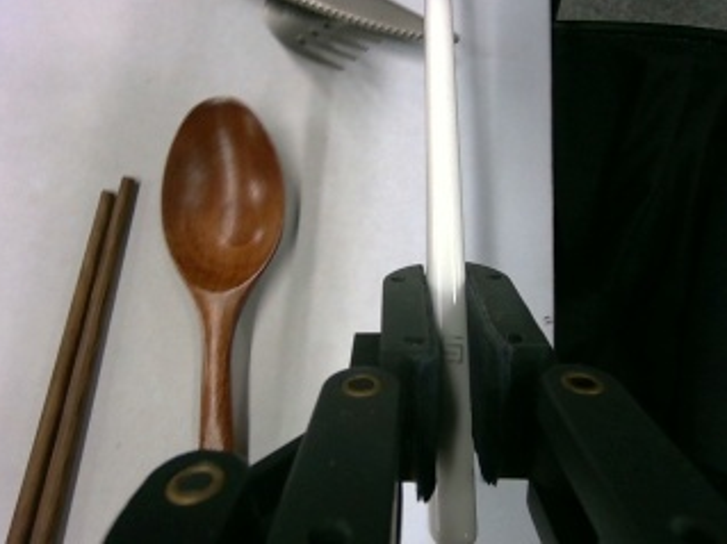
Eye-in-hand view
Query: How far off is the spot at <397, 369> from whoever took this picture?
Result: 78 millimeters
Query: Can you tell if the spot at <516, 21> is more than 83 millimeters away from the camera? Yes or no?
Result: yes
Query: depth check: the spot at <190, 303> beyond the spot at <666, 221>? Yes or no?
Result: no
